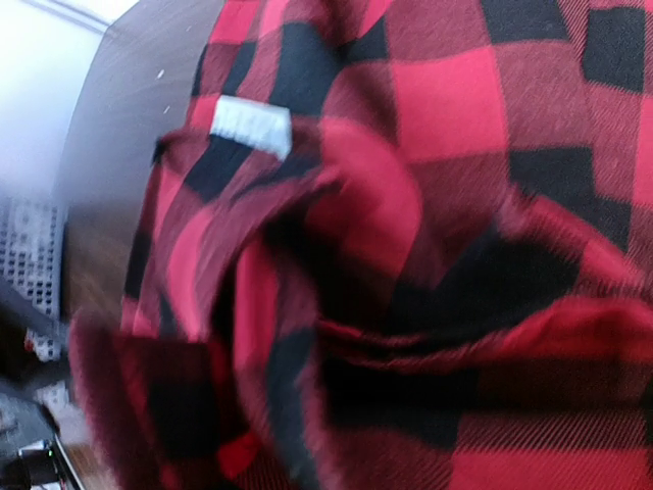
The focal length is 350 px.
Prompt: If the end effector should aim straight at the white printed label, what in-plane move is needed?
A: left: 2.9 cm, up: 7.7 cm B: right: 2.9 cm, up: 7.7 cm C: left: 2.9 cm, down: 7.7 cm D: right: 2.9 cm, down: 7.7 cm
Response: A

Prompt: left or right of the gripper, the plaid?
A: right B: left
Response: A

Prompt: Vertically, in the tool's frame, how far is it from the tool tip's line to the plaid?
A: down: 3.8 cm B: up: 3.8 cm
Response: B

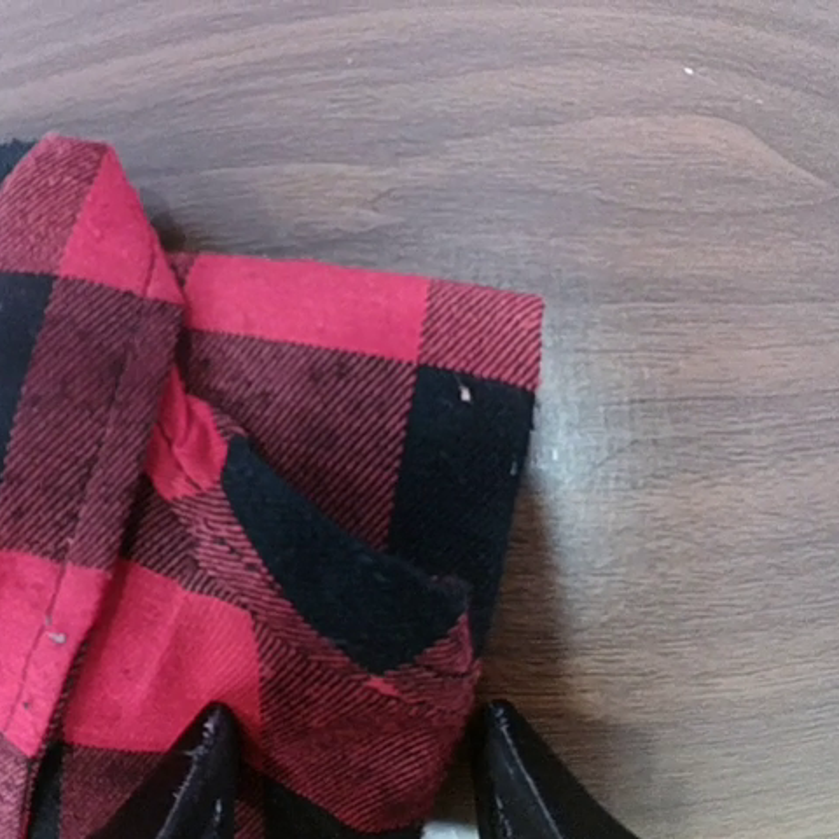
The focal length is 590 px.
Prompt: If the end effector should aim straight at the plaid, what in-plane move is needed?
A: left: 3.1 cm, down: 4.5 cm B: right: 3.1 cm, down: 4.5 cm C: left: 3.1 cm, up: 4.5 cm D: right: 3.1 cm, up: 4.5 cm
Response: C

